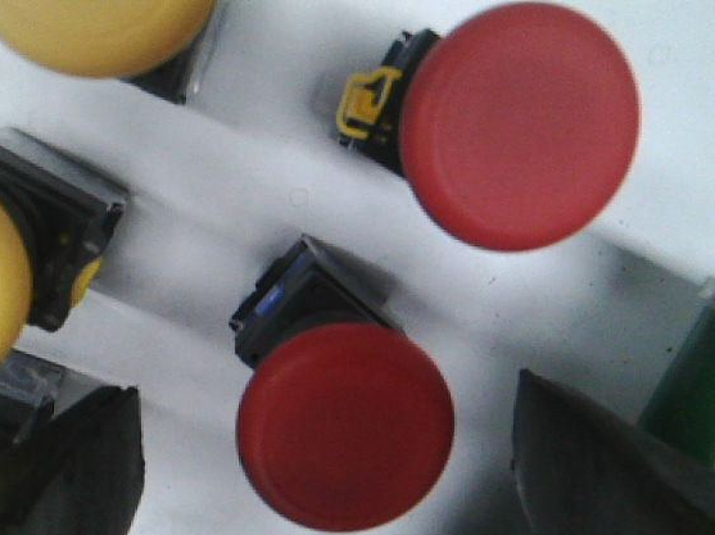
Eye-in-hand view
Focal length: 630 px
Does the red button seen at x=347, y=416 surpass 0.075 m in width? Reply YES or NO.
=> NO.
